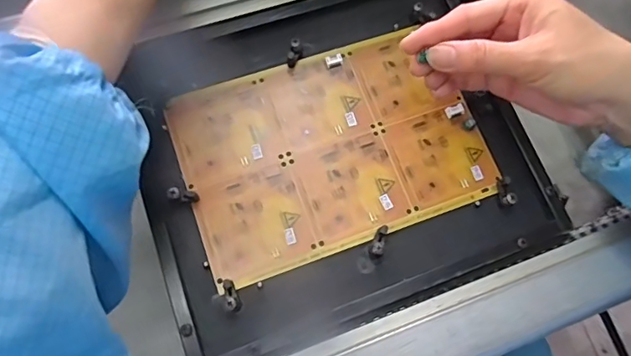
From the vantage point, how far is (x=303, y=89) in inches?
13.93

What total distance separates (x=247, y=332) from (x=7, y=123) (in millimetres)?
180

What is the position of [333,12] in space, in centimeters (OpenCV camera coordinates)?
(1.5, -13.4, 38.1)

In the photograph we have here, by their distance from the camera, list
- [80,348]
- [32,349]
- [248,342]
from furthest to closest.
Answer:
[248,342] > [80,348] > [32,349]

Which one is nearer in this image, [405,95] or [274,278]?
[274,278]

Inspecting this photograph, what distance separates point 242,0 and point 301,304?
9.20 inches

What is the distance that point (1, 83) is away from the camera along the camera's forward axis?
20.0 cm

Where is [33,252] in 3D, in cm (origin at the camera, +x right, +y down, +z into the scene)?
(-12.5, 3.3, 21.4)

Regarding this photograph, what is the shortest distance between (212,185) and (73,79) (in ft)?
0.428

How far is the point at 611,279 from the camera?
321mm

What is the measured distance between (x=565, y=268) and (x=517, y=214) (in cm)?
4.6

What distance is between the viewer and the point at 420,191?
337mm

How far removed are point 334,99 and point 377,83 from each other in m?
0.036

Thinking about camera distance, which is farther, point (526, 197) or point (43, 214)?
point (526, 197)

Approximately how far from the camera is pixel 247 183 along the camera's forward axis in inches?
13.09

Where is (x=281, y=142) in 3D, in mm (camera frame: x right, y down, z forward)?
(-24, -25, 341)

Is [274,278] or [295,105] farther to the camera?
[295,105]

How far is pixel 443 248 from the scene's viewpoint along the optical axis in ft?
1.085

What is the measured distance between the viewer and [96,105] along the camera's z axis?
0.219 metres

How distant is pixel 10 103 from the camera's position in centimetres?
20.2

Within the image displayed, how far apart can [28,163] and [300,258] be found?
17.0cm

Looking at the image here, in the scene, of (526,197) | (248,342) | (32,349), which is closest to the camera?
(32,349)

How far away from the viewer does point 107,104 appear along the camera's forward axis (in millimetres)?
223
